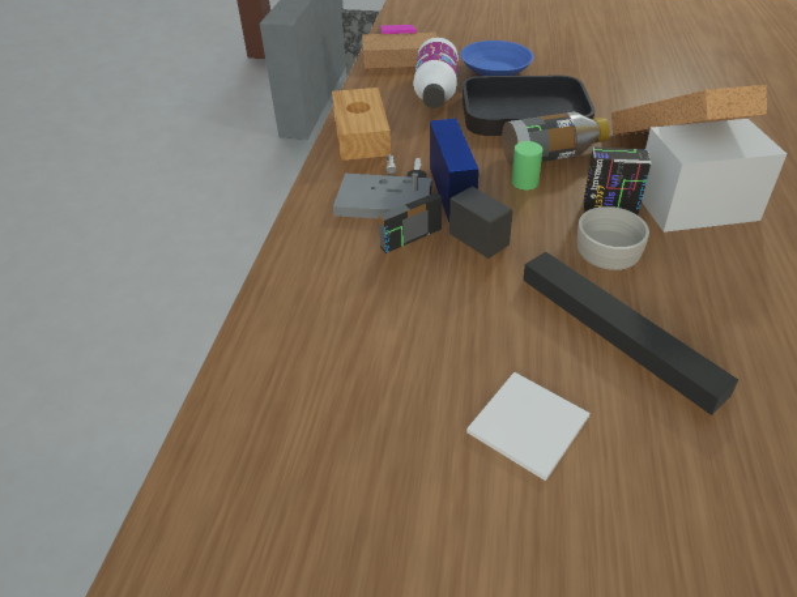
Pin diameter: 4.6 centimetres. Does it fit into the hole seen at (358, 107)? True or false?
False.
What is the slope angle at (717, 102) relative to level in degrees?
57
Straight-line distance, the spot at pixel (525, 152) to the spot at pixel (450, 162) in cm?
10.4
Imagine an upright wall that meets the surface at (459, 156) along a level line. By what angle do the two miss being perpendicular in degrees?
0
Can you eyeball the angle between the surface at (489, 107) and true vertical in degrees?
90
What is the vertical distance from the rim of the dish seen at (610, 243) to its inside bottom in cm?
2.8
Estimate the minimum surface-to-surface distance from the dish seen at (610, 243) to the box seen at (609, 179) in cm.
2.4
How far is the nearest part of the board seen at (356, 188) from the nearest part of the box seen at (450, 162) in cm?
0.5
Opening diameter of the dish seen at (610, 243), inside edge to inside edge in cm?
6.4
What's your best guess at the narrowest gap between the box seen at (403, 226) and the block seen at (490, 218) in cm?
1.2
